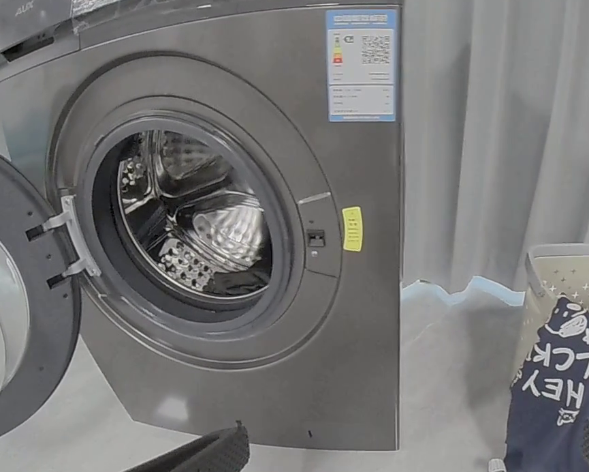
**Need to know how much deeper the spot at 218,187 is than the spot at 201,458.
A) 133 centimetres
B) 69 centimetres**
B) 69 centimetres

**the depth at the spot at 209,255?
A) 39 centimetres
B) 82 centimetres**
B) 82 centimetres

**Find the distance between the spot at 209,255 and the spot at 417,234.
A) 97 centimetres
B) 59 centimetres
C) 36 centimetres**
B) 59 centimetres

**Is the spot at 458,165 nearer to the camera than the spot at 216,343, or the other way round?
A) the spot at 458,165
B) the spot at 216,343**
B) the spot at 216,343

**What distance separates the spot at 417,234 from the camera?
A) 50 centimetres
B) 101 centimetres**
B) 101 centimetres

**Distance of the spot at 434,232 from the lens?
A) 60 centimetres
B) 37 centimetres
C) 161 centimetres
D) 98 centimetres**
D) 98 centimetres

